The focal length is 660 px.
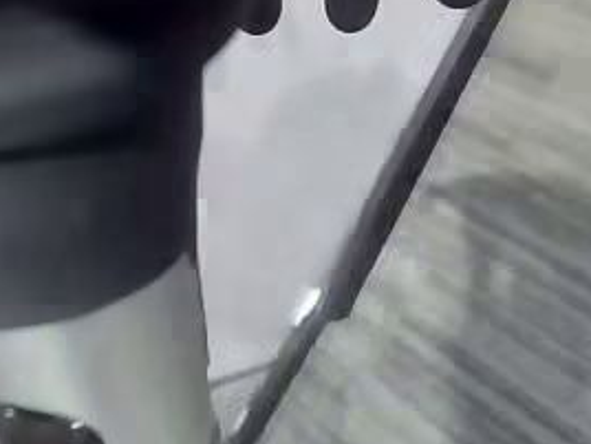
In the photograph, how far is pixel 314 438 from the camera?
0.708 meters

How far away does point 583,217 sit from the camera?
587 millimetres

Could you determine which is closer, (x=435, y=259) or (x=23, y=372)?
(x=23, y=372)

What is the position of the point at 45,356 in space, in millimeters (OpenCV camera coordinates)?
(-23, 13, 61)

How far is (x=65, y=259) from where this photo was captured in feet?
0.189

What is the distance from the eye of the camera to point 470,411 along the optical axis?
0.631 metres

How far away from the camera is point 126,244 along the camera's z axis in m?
0.060

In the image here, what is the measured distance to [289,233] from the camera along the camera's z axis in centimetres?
54.4

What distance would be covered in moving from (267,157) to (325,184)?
110 mm

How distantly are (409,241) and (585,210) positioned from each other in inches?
6.27

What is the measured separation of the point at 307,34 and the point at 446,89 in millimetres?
257

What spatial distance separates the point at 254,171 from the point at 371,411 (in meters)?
0.342

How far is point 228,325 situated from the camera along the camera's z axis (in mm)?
548

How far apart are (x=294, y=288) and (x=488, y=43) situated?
0.955ft

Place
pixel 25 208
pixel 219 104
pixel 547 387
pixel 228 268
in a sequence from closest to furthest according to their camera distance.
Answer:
pixel 25 208
pixel 219 104
pixel 228 268
pixel 547 387

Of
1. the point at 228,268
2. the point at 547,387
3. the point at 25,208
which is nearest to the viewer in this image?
the point at 25,208

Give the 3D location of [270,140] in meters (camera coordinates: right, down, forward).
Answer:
(-0.017, -0.054, 0.434)

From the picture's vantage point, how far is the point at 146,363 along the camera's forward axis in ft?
0.218

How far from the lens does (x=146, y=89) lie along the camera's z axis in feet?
0.181

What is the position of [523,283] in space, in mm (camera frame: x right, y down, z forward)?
(203, 54, 609)

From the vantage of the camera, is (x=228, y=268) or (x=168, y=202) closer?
(x=168, y=202)

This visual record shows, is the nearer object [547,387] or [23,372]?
[23,372]

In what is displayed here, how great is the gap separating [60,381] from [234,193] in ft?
1.236
